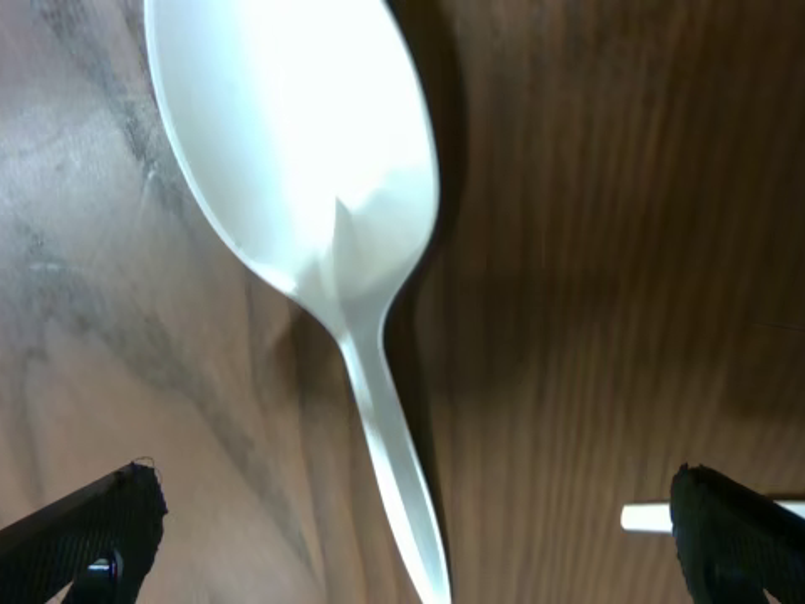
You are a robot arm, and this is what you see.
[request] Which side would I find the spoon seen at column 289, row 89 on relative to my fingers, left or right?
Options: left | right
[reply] left
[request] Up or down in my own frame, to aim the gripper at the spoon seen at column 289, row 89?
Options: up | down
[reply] up
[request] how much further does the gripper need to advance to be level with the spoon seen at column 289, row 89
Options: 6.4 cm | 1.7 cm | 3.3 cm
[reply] 1.7 cm
